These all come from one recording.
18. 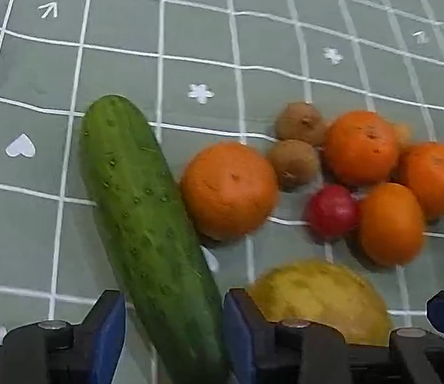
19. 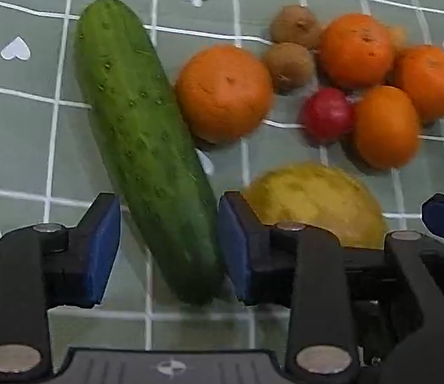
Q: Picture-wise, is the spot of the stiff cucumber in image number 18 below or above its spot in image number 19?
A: Below.
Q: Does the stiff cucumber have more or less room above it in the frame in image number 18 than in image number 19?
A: More.
